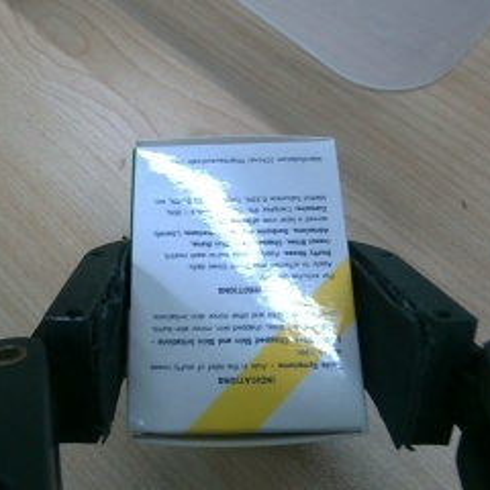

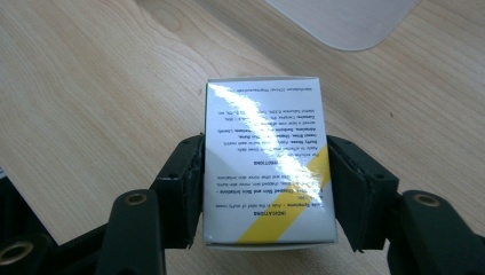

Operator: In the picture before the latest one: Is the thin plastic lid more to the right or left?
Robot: right
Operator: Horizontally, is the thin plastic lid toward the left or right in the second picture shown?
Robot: right
